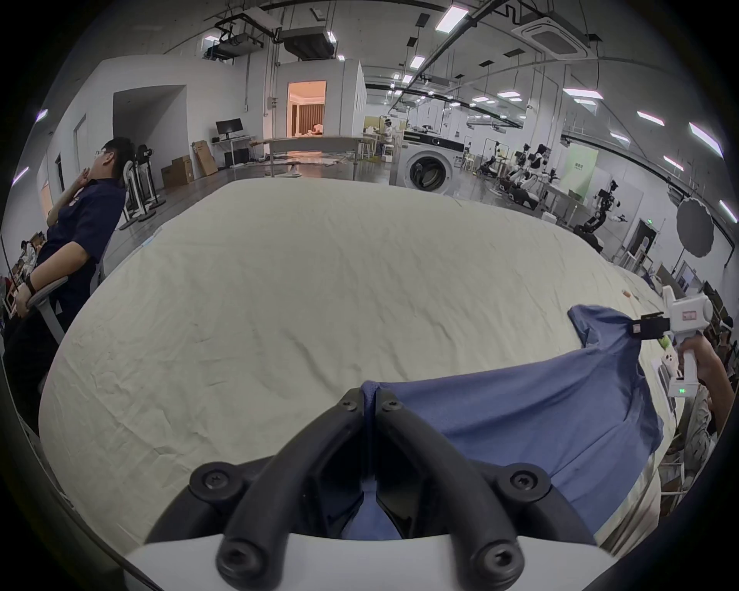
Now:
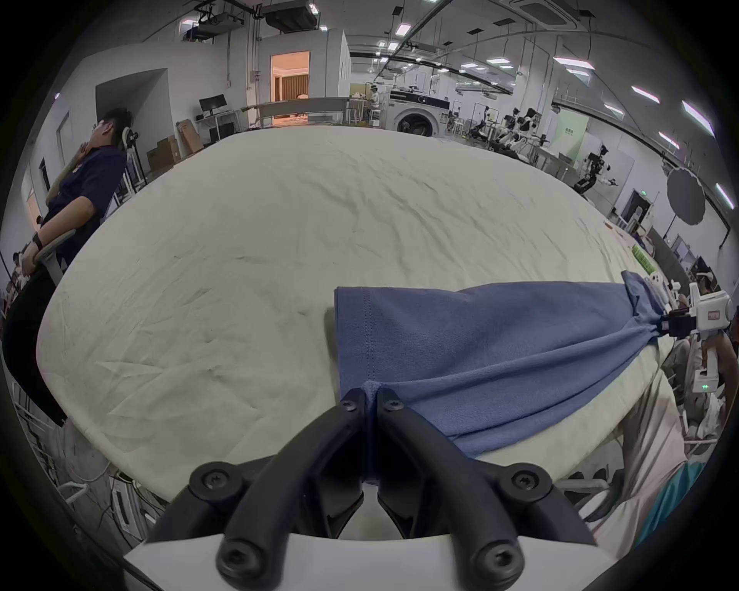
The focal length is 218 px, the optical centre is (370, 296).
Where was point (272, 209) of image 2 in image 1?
[246, 396]
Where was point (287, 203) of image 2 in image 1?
[263, 385]
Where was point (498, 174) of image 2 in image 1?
[522, 261]
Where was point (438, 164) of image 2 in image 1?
[457, 262]
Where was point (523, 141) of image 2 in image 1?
[533, 179]
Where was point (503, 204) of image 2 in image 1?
[529, 335]
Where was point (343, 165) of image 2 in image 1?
[340, 284]
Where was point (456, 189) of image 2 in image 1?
[477, 322]
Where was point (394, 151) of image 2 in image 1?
[406, 237]
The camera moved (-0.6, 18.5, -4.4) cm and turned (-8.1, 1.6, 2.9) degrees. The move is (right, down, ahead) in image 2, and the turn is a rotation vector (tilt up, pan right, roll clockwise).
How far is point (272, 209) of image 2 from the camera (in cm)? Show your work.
In image 1: (246, 396)
Lens distortion: too large to triangulate
Depth ≈ 23.4 cm
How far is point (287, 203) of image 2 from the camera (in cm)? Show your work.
In image 1: (263, 385)
Lens distortion: too large to triangulate
Depth ≈ 24.5 cm
